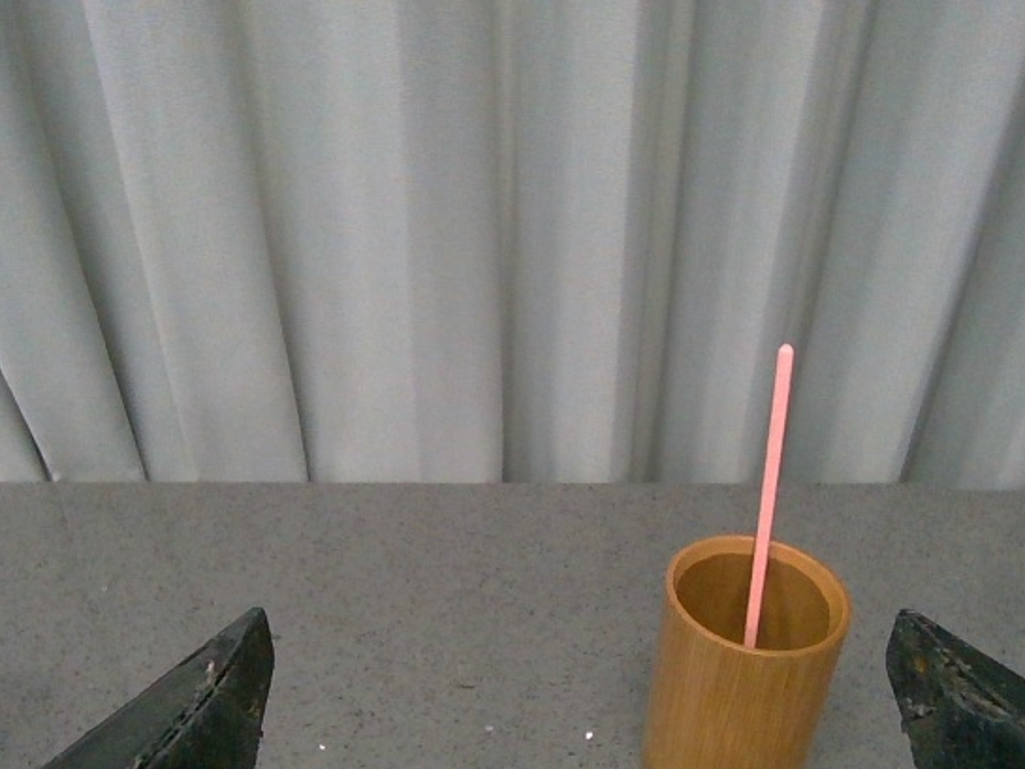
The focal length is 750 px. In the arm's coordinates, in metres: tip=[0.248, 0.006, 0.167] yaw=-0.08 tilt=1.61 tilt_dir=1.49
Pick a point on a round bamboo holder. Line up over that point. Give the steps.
Round bamboo holder: pixel (743, 711)
Where the gripper would land: below the picture
Gap right in the picture: about 0.091 m
Gap up in the picture: about 0.158 m
Picture right, in the arm's axes = (cos(yaw), sin(yaw)) = (cos(-0.08), sin(-0.08)) = (0.997, -0.080)
Picture up, in the arm's axes = (-sin(yaw), cos(yaw)) = (0.080, 0.997)
Move = gap right * picture right + gap up * picture up = 0.091 * (0.997, -0.080) + 0.158 * (0.080, 0.997) = (0.103, 0.150) m
Goal = tip + move = (0.248, 0.006) + (0.103, 0.150) = (0.351, 0.156) m
Distance to move = sqrt(0.103^2 + 0.150^2) = 0.182 m
Lined up before moving (within 0.02 m)? 0.182 >= 0.02, so no
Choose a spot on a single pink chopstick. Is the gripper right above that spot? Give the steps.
Single pink chopstick: pixel (766, 493)
Where the gripper would land: below the picture
Gap right in the picture: about 0.116 m
Gap up in the picture: about 0.235 m
Picture right, in the arm's axes = (cos(yaw), sin(yaw)) = (cos(-0.08), sin(-0.08)) = (0.997, -0.080)
Picture up, in the arm's axes = (-sin(yaw), cos(yaw)) = (0.080, 0.997)
Move = gap right * picture right + gap up * picture up = 0.116 * (0.997, -0.080) + 0.235 * (0.080, 0.997) = (0.134, 0.225) m
Goal = tip + move = (0.248, 0.006) + (0.134, 0.225) = (0.382, 0.231) m
Distance to move = sqrt(0.134^2 + 0.225^2) = 0.262 m
Lined up (within 0.02 m)? 0.262 >= 0.02, so no
